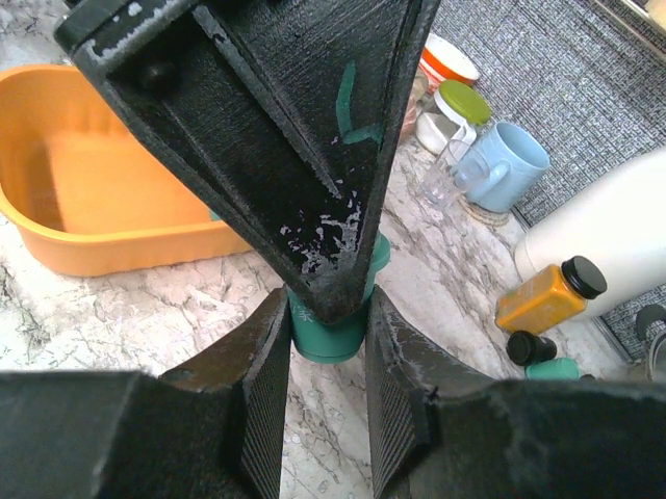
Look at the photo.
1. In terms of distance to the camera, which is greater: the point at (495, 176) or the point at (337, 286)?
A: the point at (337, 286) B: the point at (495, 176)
B
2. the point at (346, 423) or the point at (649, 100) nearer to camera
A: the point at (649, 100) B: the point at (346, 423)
B
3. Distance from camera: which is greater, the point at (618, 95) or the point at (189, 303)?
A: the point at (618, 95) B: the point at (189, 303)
A
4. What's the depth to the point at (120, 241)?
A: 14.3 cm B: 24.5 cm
B
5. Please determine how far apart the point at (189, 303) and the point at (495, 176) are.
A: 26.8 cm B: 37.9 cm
B
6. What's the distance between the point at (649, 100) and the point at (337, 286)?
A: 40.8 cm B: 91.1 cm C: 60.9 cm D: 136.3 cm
C
